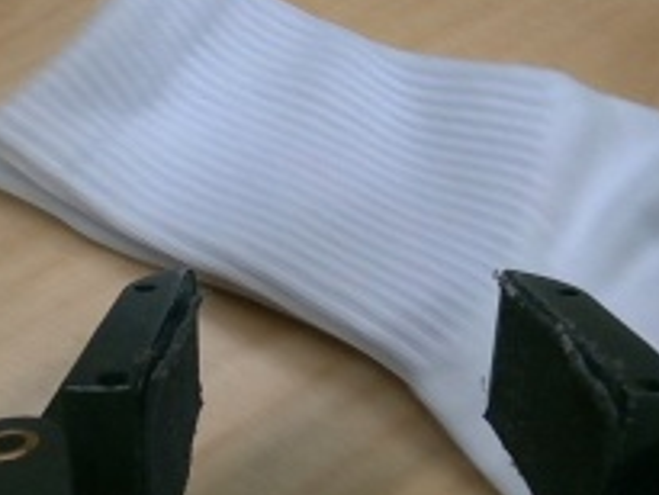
What's the distance to the point at (x=445, y=117) from the camera position? Report lengths in millimetres. Answer in a sentence. Looking through the camera, the point at (x=445, y=117) is about 159 millimeters away.
depth of the point at (x=268, y=88)
Report lengths in millimetres. Answer in a sentence. Looking through the camera, the point at (x=268, y=88) is about 159 millimeters away.
How much distance separates the camera from the point at (x=364, y=319)? Report lengths in millimetres. Answer in a sentence. The range from the camera to the point at (x=364, y=319) is 133 millimeters.
Please tell me the depth of the point at (x=104, y=175) as seen from the camera. Report lengths in millimetres. Answer in a sentence. From the lens, the point at (x=104, y=175) is about 139 millimeters away.
Compute the depth of the point at (x=416, y=59) in camera coordinates. Report lengths in millimetres. Answer in a sentence. From where the picture was taken, the point at (x=416, y=59) is about 167 millimeters away.
